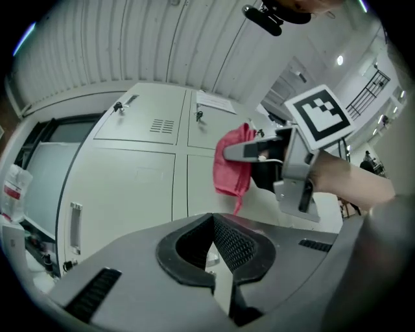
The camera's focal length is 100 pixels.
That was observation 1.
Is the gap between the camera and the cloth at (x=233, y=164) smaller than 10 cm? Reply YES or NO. NO.
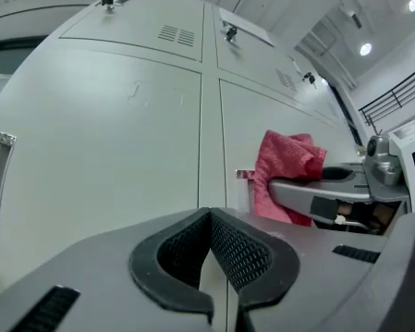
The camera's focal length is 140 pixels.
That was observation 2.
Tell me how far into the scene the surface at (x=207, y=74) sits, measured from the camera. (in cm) 18.7 cm.
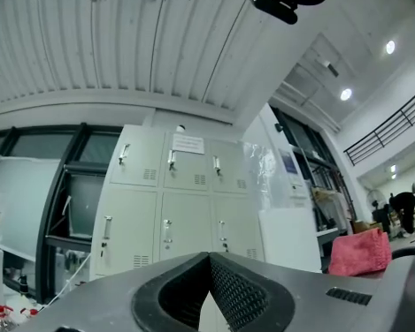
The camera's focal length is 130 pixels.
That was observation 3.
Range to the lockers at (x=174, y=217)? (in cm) 62.0 cm.
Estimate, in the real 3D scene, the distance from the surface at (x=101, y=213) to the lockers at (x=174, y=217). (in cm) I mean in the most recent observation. 36.1 cm.
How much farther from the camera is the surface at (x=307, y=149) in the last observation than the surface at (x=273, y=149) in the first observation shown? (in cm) 346.9 cm.
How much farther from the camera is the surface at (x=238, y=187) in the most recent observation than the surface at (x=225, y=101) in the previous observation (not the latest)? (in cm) 67.0 cm.
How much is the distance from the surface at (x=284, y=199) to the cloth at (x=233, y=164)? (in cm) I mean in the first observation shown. 9.4 cm.
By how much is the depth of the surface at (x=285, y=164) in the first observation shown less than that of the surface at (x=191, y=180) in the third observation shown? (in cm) 68.2 cm.
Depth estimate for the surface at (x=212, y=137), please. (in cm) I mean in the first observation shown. 31.9 cm.
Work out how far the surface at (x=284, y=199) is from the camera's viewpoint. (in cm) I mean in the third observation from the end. 10.4 cm.
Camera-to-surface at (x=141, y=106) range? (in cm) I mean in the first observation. 29.4 cm.
